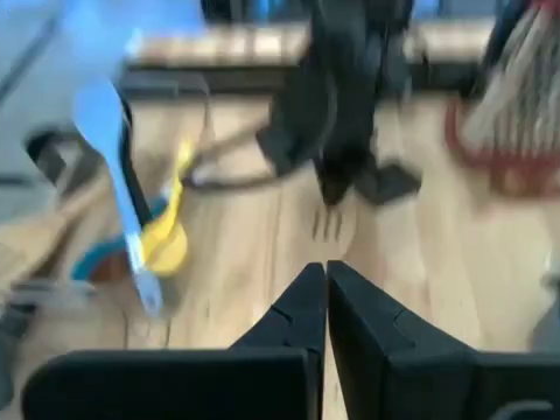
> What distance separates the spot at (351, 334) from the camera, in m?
The depth is 0.076 m.
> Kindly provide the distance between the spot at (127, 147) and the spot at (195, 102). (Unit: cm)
Best guess: 18.7 cm.
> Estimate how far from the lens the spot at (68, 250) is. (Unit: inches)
17.0 in.
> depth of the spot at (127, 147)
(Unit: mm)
Roughly 416 mm from the viewpoint.
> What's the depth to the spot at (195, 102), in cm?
Roughly 57.3 cm from the viewpoint.
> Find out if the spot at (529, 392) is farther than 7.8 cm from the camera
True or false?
false
